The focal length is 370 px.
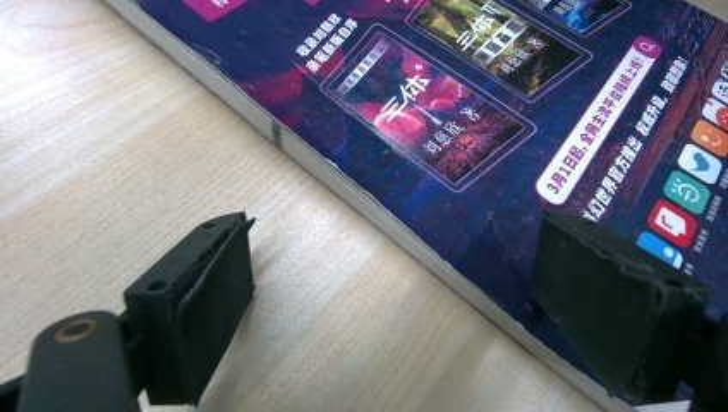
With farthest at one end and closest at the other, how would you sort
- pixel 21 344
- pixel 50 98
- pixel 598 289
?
pixel 50 98 > pixel 21 344 > pixel 598 289

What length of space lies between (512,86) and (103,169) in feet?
0.45

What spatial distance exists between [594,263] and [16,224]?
0.14 metres

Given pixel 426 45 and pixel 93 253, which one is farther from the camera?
pixel 426 45

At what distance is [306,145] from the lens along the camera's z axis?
0.11 meters

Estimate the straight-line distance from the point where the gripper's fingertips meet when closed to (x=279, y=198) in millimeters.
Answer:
37

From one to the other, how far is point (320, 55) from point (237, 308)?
89 millimetres

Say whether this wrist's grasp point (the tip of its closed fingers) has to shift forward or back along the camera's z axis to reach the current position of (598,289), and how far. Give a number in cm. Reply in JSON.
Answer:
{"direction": "back", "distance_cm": 4.6}

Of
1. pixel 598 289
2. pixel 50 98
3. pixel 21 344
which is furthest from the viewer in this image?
pixel 50 98

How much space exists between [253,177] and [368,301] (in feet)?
0.17

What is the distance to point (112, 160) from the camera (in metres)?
0.11

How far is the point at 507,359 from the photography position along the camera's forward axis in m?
0.10

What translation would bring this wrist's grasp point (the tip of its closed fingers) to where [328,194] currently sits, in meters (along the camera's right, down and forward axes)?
(-0.021, -0.011, 0.004)

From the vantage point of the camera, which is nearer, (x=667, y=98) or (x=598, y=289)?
(x=598, y=289)

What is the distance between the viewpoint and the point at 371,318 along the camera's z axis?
10.2 cm

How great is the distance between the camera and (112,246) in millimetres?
102

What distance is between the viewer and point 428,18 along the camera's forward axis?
143mm

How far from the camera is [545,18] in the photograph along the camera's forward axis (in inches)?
5.89

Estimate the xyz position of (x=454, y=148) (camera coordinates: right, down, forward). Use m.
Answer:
(0.028, -0.018, 0.118)

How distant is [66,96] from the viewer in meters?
0.12

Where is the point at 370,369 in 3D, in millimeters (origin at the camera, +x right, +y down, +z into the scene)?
(1, 43, 97)

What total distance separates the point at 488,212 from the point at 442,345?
40 mm

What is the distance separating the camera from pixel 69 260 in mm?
99

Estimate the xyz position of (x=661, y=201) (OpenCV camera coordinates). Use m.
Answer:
(0.093, -0.001, 0.115)

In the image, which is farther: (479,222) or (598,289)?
(479,222)

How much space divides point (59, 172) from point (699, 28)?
0.25 metres

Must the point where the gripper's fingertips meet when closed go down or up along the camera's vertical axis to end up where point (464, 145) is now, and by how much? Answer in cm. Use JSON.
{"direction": "up", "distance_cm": 2.7}
